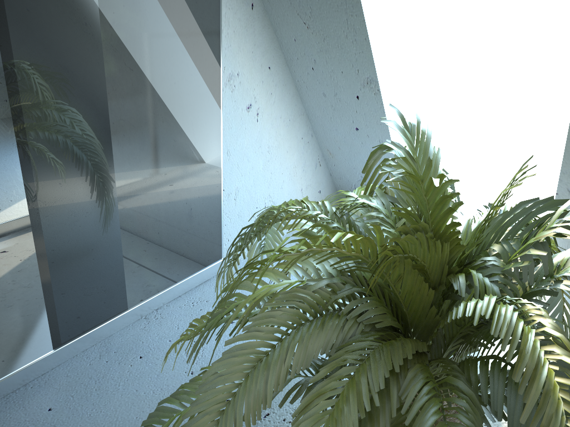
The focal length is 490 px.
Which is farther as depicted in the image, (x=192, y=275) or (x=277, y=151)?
(x=277, y=151)

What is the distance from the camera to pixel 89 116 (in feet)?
4.57

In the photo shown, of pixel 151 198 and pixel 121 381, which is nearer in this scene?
pixel 121 381

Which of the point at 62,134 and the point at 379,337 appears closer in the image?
the point at 379,337

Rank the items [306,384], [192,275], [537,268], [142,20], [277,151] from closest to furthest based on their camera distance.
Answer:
[306,384]
[537,268]
[142,20]
[192,275]
[277,151]

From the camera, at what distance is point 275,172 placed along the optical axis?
2230 mm

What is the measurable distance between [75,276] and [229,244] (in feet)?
2.36

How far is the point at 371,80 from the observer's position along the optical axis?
190 cm

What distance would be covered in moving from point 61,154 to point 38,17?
35cm

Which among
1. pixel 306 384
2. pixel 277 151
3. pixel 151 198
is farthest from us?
pixel 277 151

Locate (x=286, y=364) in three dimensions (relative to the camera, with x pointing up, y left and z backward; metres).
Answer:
(-0.25, 0.00, -0.83)

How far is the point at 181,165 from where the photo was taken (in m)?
1.74

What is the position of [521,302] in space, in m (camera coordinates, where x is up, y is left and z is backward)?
(-0.13, -0.35, -0.73)

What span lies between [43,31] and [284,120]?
1123 millimetres

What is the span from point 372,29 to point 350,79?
254 mm

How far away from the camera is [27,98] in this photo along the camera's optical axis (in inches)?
48.8

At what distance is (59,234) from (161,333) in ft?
1.66

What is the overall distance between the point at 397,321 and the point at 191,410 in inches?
16.3

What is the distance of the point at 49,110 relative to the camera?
1.29 metres

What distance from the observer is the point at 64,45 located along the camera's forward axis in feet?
4.20

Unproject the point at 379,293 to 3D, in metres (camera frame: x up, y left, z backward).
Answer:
(-0.15, -0.18, -0.96)

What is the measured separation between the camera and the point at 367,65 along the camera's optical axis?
1841 mm

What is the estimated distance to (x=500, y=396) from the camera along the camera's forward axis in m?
0.74
